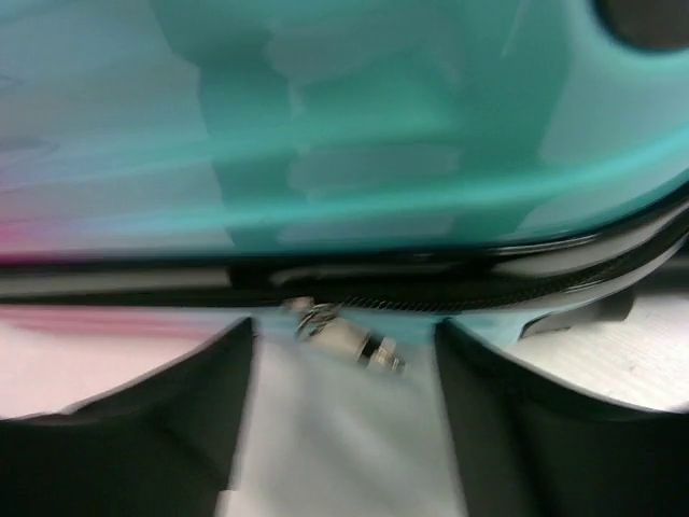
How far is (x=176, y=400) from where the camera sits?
0.080 m

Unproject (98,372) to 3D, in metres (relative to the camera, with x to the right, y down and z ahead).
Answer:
(-0.153, 0.067, 0.255)

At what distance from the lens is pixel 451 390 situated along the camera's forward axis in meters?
0.123

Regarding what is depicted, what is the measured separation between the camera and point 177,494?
3.10 inches

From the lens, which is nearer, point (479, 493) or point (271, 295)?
point (479, 493)

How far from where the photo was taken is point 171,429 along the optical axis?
0.251ft

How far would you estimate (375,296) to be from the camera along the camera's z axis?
112 mm

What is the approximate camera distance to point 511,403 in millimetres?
78

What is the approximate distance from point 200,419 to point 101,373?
0.204 meters

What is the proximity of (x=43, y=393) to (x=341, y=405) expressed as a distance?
0.193 metres

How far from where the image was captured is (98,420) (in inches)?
2.50

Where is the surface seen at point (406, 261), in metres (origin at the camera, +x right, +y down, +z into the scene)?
(0.014, 0.000, 0.108)

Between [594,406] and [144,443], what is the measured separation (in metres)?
0.074

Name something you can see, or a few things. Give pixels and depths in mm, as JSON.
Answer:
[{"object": "zip", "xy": [452, 302], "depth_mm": 107}]

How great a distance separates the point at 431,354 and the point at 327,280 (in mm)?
111

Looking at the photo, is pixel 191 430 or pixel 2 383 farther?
pixel 2 383

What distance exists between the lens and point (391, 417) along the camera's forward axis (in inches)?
7.85
